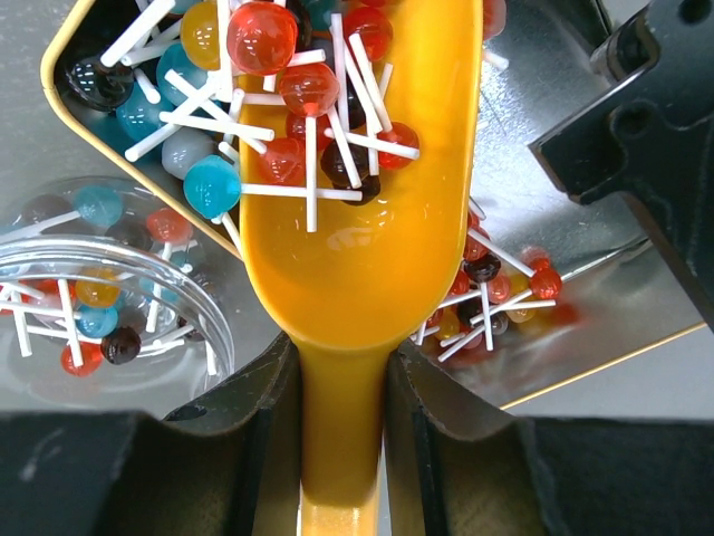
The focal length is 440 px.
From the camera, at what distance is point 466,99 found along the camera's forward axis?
11.1cm

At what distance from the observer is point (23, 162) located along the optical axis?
144 millimetres

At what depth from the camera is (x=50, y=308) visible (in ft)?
0.504

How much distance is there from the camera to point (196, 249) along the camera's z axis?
173 mm

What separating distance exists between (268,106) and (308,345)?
0.070 m

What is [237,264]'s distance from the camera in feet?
0.592

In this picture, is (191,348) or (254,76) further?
(191,348)

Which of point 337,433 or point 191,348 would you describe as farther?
point 191,348

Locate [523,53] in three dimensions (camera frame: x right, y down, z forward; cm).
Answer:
(6.5, -8.4, 16.7)

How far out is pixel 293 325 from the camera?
4.45 inches

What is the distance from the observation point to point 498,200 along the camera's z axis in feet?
0.647

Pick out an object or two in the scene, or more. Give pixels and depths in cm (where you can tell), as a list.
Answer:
- orange scoop [369,246]: 12.9 cm
- clear jar [213,318]

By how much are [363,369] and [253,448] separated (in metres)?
0.052

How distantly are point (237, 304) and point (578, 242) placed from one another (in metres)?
0.171

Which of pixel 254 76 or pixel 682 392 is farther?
pixel 682 392

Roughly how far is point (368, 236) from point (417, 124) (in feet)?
0.114

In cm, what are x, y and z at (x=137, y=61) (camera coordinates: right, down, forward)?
(-6.5, -6.2, 12.7)

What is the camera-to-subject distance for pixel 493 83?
0.170 metres
